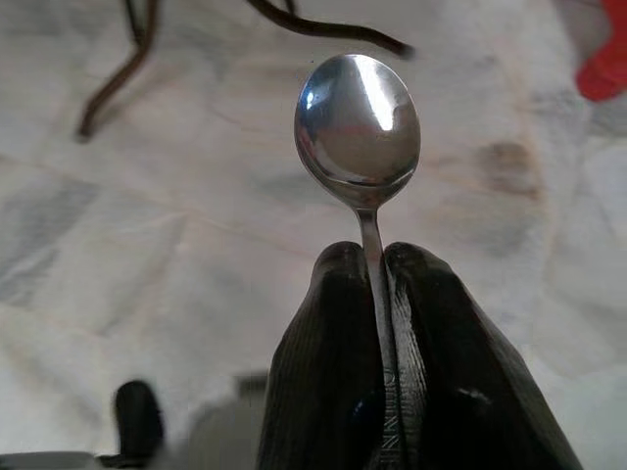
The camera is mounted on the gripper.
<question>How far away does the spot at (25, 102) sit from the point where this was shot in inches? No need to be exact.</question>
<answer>~33 inches</answer>
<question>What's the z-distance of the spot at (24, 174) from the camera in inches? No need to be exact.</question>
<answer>~32 inches</answer>
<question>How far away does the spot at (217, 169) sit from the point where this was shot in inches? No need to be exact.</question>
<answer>~30 inches</answer>
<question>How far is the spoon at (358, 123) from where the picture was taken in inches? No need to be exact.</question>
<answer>~4 inches</answer>
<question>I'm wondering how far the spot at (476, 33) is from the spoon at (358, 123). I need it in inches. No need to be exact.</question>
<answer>~34 inches</answer>
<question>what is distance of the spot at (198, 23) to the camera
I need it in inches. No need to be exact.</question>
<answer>~34 inches</answer>
